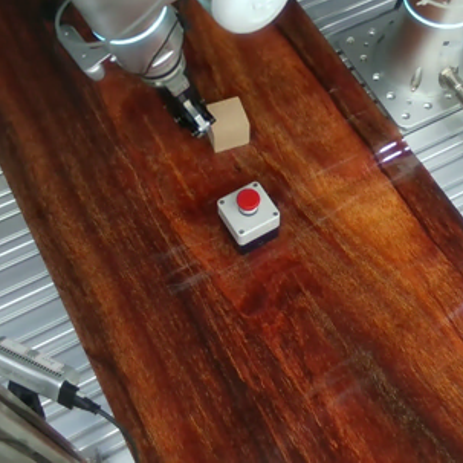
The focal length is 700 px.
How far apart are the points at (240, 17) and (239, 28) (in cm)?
1.7
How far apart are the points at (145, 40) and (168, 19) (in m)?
0.04
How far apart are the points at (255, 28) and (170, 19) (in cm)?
14.5
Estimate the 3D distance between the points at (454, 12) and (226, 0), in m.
0.47
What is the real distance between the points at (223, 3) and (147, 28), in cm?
13.6
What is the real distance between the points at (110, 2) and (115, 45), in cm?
8.8
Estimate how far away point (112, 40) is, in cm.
84.0
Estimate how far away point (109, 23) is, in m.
0.81
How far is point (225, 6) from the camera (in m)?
0.74
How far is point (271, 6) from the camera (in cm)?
76.4
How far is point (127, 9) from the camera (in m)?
0.79
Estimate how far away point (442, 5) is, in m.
1.05
